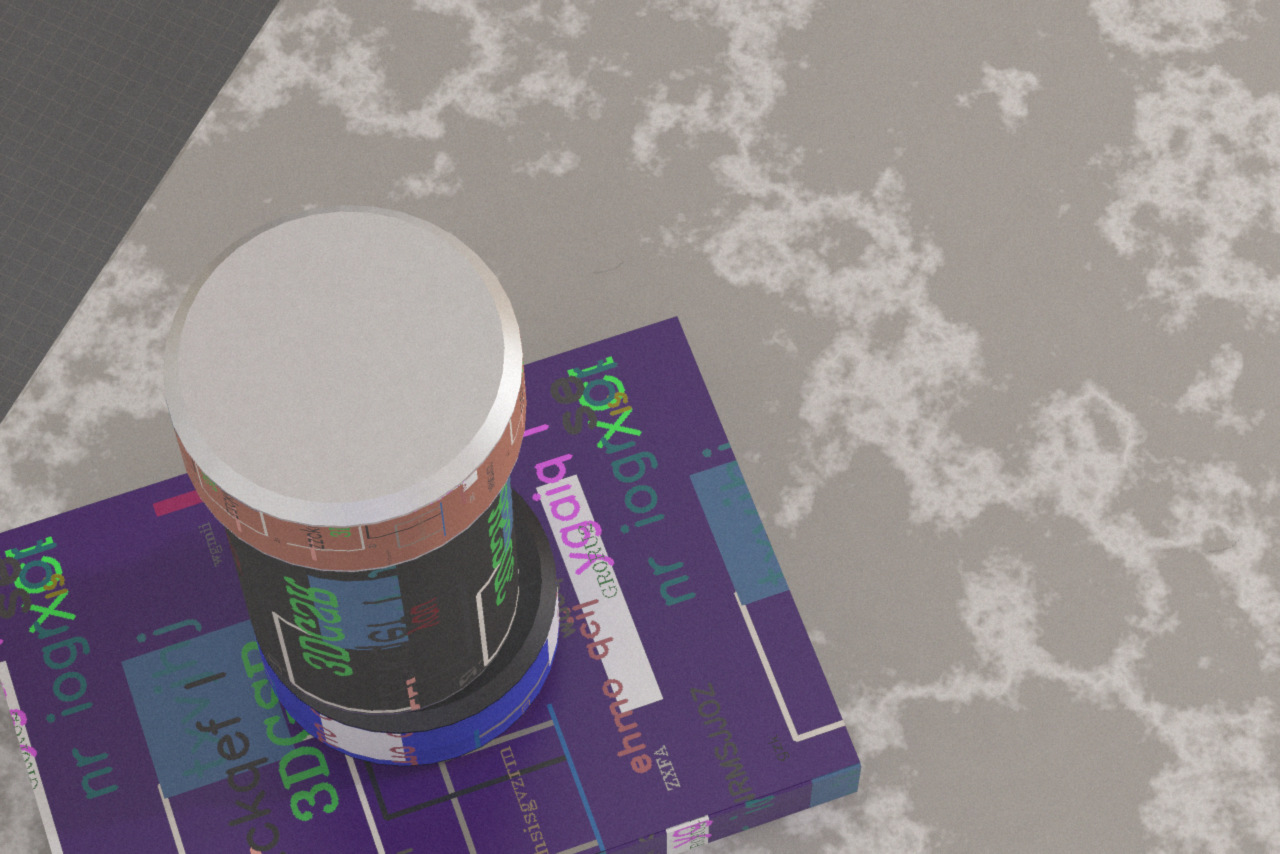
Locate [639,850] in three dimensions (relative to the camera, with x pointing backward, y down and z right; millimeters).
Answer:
(-937, 118, 0)

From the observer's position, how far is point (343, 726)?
3.000 ft

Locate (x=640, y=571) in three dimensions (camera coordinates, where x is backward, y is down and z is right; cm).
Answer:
(-96.5, 4.1, 0.0)

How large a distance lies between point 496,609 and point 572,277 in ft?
0.57

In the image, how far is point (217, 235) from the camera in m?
1.04

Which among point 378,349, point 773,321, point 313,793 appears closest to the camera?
point 378,349

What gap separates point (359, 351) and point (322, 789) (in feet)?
0.61

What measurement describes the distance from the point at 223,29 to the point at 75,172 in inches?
4.57

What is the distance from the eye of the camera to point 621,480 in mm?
977

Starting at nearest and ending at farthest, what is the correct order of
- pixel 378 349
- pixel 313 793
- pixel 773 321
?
pixel 378 349 → pixel 313 793 → pixel 773 321

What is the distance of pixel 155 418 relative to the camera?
101.1 cm

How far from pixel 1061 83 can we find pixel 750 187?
105 millimetres

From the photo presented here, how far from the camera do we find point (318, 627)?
0.85 metres

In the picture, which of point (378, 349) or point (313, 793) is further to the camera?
point (313, 793)

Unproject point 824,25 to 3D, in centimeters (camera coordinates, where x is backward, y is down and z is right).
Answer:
(-107.0, -12.8, 5.9)

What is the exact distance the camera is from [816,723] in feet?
3.10

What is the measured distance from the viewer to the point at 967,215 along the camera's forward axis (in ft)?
3.41

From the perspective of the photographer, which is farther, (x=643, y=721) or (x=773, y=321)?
(x=773, y=321)

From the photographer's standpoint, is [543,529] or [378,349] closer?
[378,349]

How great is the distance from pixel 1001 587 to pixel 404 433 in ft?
0.86

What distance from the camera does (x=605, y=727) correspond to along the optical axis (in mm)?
944

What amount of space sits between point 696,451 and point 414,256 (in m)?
0.20

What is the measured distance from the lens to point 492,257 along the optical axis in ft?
3.39
